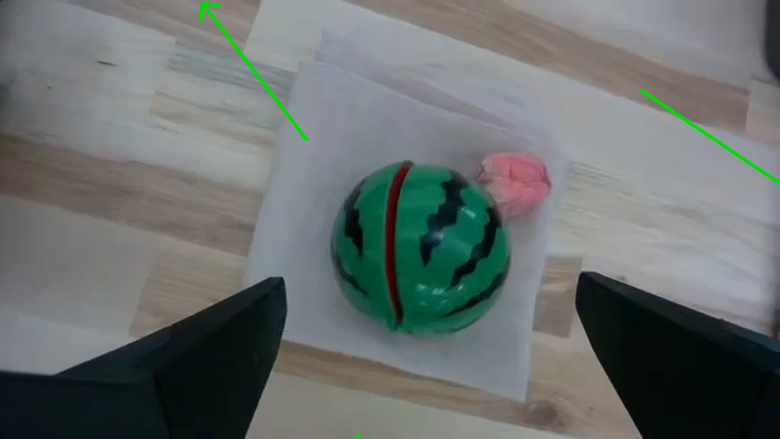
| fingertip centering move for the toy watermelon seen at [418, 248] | Left: 0 cm / up: 1 cm. |
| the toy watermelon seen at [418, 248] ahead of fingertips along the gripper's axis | 1 cm. |
